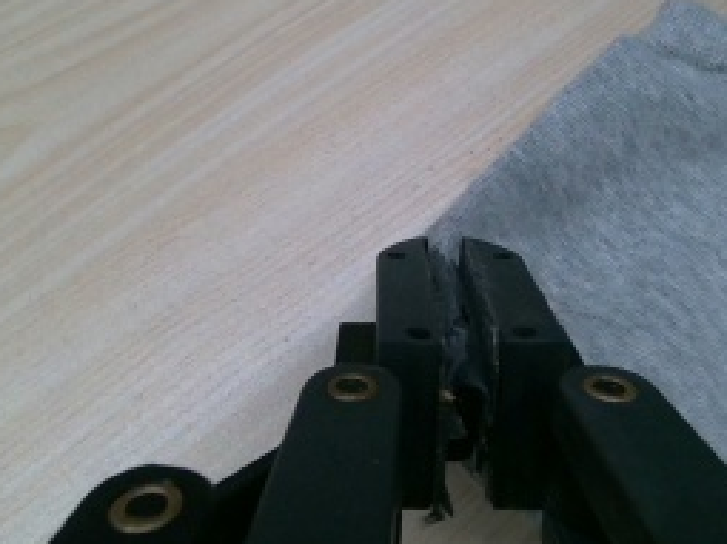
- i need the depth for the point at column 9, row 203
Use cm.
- about 15.9 centimeters
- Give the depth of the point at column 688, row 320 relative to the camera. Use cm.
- about 10.4 centimeters
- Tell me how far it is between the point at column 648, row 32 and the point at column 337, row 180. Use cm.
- about 8.8 centimeters
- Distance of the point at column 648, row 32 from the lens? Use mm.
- about 153 millimeters
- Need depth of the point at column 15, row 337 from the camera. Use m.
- about 0.141 meters
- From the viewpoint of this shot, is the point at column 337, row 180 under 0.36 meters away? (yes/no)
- yes
